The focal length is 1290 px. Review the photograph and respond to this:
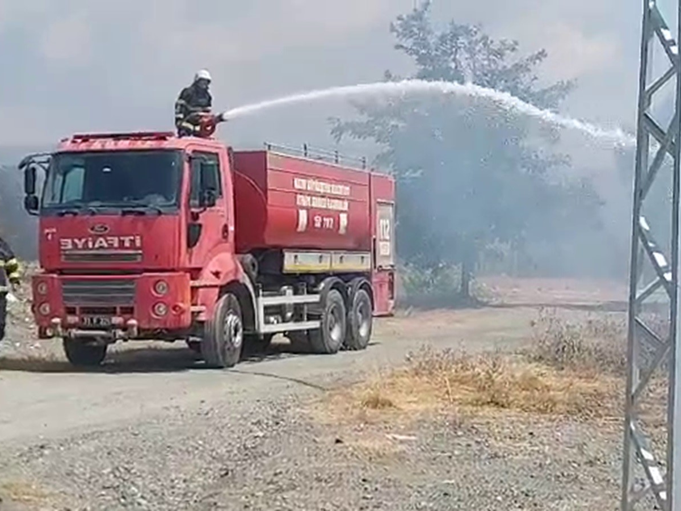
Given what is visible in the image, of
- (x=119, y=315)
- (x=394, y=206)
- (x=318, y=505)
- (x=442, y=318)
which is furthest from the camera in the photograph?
(x=442, y=318)

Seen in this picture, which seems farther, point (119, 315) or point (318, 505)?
point (119, 315)

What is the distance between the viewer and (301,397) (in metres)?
12.9

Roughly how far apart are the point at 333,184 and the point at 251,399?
688 cm

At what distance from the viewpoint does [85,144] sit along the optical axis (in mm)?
15377

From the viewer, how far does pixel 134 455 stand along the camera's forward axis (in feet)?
31.7

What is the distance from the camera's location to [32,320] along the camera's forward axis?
22.8 metres

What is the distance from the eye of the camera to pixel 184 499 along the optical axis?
8393 millimetres

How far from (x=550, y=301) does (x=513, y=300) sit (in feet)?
5.71

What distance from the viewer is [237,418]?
11509 millimetres

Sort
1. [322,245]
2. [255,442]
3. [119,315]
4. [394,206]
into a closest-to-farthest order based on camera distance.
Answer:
[255,442] → [119,315] → [322,245] → [394,206]

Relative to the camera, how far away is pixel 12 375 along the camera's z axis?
49.8 ft

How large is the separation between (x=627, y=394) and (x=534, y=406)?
578 centimetres

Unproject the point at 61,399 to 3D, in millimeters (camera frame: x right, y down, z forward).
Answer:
(-2782, 1438, 12931)

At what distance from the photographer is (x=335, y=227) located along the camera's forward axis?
1914 cm

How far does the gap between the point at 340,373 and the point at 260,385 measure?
5.08 ft

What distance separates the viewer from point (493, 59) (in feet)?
110

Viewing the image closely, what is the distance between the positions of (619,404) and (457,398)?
1571 millimetres

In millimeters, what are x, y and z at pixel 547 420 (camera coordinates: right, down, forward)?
(1828, 1457, 11349)

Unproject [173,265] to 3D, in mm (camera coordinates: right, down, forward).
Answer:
(-1940, 116, 15095)

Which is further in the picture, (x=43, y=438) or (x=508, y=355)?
(x=508, y=355)

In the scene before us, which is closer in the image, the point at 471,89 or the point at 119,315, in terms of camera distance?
the point at 119,315

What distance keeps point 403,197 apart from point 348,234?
14921 mm
